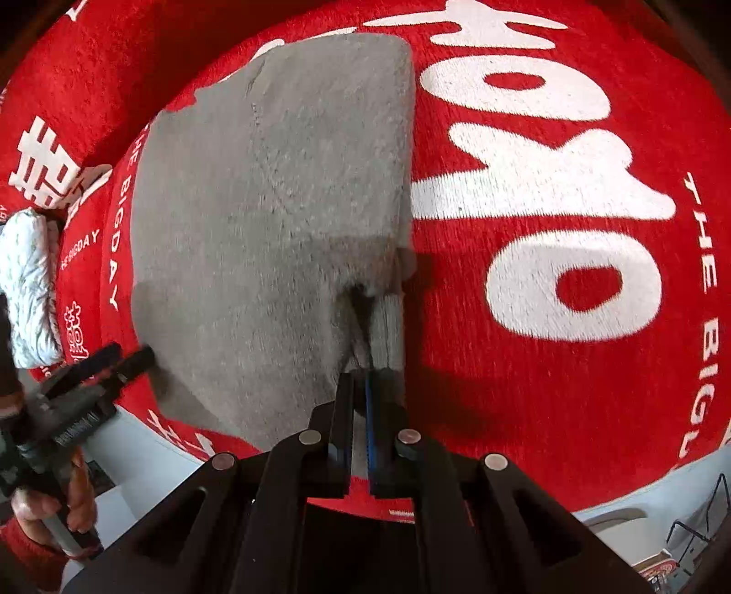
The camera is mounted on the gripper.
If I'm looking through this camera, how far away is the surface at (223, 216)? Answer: About 6.1 inches from the camera.
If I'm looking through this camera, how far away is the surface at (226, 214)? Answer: About 6.0 inches from the camera.
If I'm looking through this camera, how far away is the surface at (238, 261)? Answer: About 6.1 inches from the camera.
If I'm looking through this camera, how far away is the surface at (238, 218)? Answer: About 5.9 inches from the camera.
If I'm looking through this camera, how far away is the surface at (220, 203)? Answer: About 6.1 inches from the camera.
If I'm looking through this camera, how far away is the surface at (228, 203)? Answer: About 6.0 inches from the camera.
